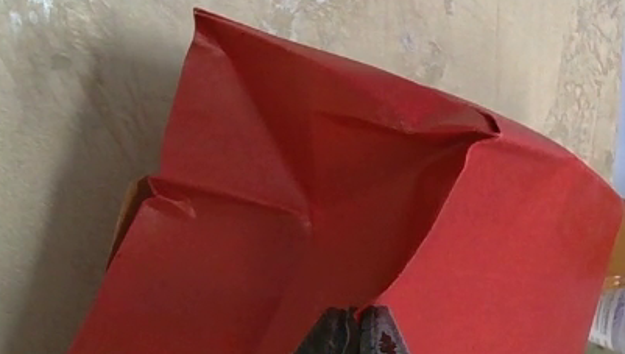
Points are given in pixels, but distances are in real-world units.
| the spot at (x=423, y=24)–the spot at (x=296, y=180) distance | 14.6cm. |
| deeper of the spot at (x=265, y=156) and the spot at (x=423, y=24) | The spot at (x=423, y=24). |
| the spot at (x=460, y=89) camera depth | 33.5cm. |
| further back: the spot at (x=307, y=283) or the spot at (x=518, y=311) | The spot at (x=518, y=311). |
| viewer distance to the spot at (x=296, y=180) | 18.6cm. |
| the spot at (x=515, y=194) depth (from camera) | 19.2cm. |
